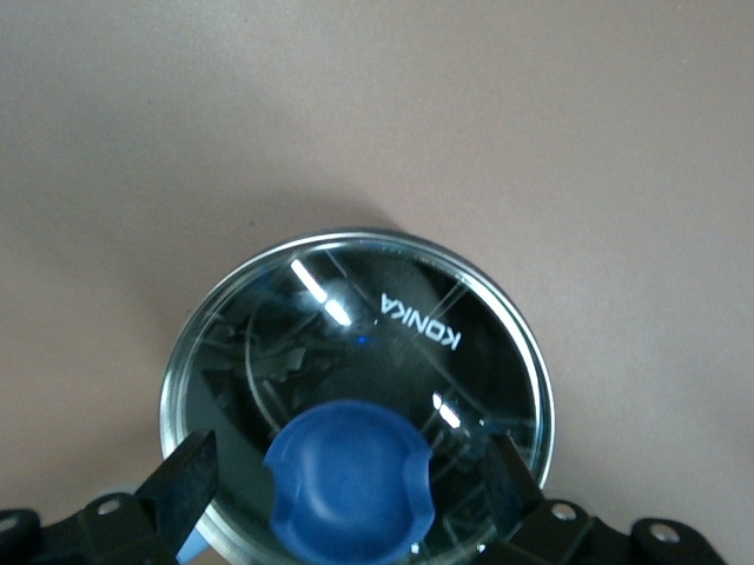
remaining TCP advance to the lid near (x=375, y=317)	3.9 centimeters
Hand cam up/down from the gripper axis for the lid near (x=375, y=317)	up
